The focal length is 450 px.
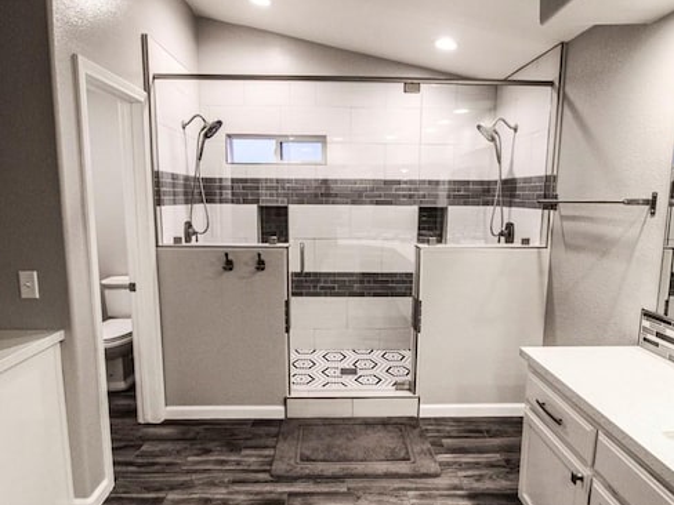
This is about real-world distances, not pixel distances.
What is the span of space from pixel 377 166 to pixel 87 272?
2.40 m

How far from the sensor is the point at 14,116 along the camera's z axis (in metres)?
1.84

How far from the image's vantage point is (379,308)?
390cm

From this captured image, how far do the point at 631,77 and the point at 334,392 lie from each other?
249 cm

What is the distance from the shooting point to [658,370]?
1755 millimetres

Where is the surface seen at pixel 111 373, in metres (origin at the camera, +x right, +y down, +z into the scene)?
(-1.72, 0.93, 3.50)

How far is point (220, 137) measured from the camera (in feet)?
12.0

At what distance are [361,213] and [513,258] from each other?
1367 mm

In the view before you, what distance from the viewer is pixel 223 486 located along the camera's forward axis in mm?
2338

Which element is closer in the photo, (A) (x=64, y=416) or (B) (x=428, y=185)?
(A) (x=64, y=416)

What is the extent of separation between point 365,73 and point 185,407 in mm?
2997

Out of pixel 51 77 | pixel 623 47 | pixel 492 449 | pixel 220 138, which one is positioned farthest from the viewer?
pixel 220 138

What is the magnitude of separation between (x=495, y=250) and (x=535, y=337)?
665 mm

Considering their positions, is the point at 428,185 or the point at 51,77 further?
the point at 428,185

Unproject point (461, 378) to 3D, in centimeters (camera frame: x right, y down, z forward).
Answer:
(86, 86, 303)

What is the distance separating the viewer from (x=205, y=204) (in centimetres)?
351

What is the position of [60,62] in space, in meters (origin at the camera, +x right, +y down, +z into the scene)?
(-1.10, -0.75, 1.85)

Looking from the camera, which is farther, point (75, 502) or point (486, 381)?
point (486, 381)

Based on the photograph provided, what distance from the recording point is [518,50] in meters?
2.97

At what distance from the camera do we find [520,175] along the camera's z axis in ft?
11.0

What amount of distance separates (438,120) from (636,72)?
1.63m

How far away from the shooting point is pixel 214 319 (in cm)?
296

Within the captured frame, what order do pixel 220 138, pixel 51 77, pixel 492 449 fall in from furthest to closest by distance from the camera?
pixel 220 138 > pixel 492 449 > pixel 51 77
